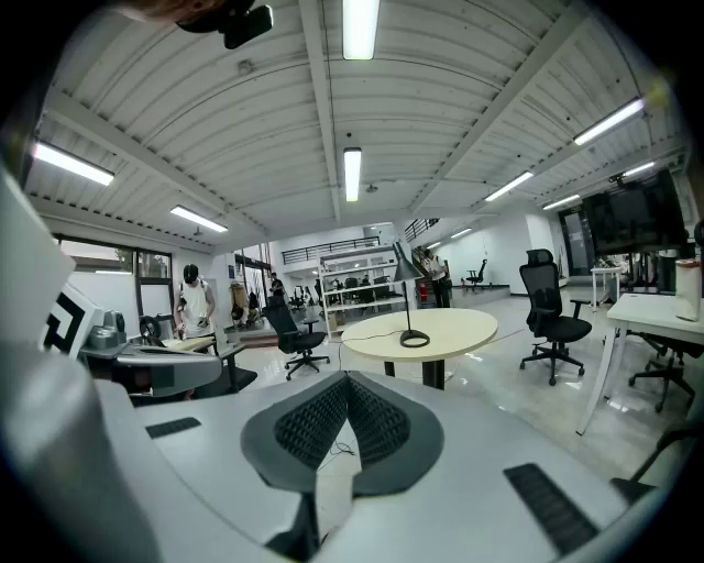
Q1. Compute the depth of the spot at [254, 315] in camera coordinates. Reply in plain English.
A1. Close to 5.26 metres.

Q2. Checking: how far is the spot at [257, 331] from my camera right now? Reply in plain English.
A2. That's 4.12 metres.

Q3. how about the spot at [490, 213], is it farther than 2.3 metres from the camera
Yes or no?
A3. yes

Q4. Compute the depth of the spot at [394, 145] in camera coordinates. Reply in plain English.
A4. About 1.94 metres from the camera.

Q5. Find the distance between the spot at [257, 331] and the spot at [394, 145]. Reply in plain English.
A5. Best guess: 4.97 metres.

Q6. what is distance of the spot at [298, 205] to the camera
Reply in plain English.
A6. It's about 3.32 metres away.

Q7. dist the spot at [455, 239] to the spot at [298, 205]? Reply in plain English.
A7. roughly 5.94 metres

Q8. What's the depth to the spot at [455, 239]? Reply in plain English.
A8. 5.86 metres from the camera.

